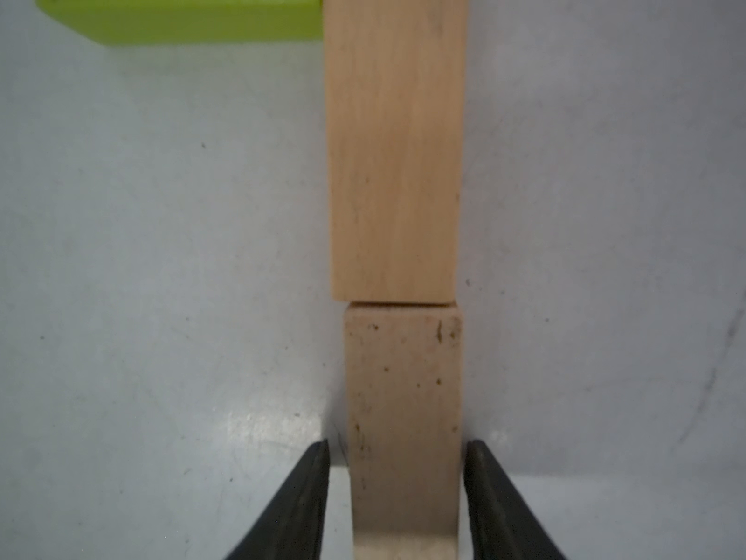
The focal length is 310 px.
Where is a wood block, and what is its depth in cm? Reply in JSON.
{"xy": [394, 43], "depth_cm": 6.3}
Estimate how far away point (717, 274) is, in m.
0.08
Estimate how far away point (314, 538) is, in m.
0.08
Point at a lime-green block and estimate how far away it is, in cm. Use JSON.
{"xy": [114, 22], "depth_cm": 7.0}
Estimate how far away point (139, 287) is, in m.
0.09
